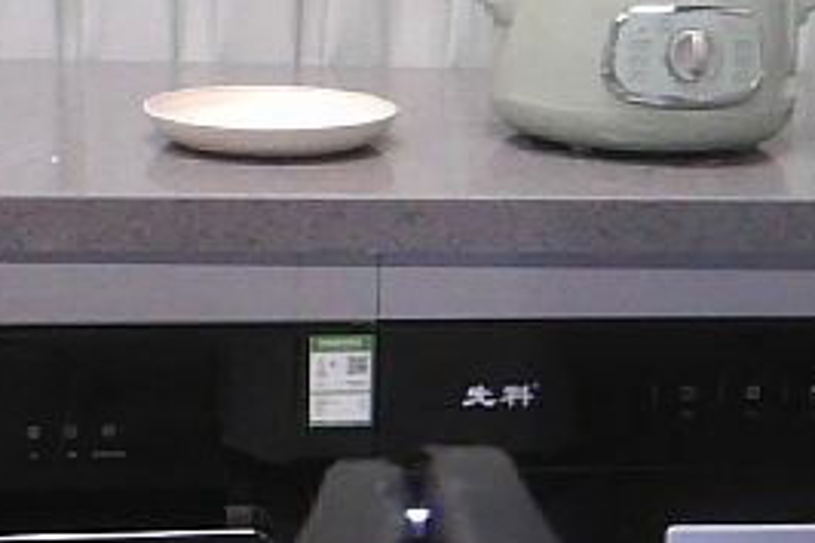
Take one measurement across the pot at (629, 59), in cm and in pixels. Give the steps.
Physical span ≈ 22.5 cm
Endpoints: (497, 58), (794, 62)
Apparent span = √((794 - 497)² + (62 - 58)²) = 297 px
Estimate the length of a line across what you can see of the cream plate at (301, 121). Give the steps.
Physical span ≈ 17.3 cm
Endpoints: (154, 121), (390, 121)
Apparent span = 390 - 154 = 236 px
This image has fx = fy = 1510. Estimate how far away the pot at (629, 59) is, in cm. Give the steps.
Distance from the camera = focal length × physical span / apparent span = 1510 × 22.5 / 297 = 114.4 cm
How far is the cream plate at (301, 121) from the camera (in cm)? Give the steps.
Distance from the camera = focal length × physical span / apparent span = 1510 × 17.3 / 236 = 110.7 cm
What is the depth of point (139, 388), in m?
1.018
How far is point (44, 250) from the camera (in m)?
0.988
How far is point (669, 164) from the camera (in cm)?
113.0
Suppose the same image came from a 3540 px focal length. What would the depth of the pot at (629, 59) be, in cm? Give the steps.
Distance from the camera = focal length × physical span / apparent span = 3540 × 22.5 / 297 = 268.2 cm
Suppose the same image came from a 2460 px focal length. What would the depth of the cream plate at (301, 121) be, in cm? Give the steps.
Distance from the camera = focal length × physical span / apparent span = 2460 × 17.3 / 236 = 180.3 cm
